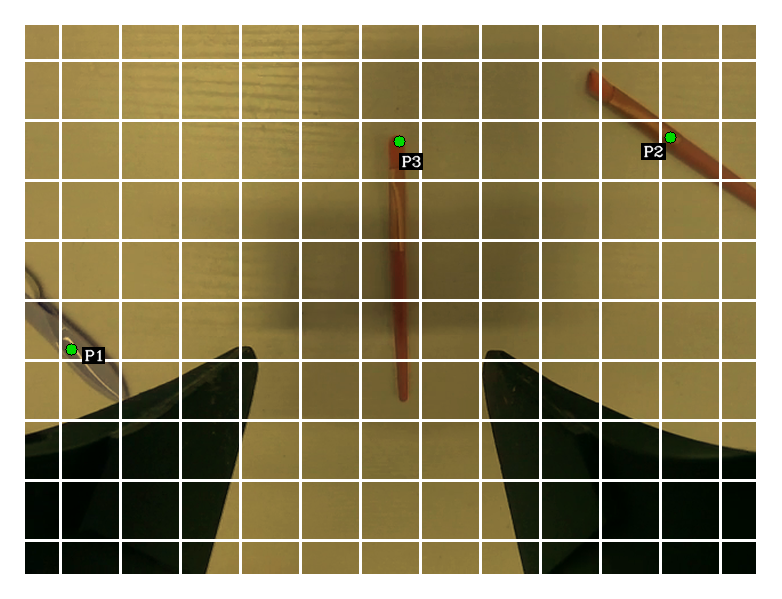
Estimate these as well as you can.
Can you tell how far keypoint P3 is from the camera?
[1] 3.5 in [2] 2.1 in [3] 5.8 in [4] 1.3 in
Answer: [3] 5.8 in
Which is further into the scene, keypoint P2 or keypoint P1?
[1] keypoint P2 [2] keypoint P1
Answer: [2] keypoint P1
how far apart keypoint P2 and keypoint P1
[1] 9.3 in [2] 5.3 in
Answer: [1] 9.3 in
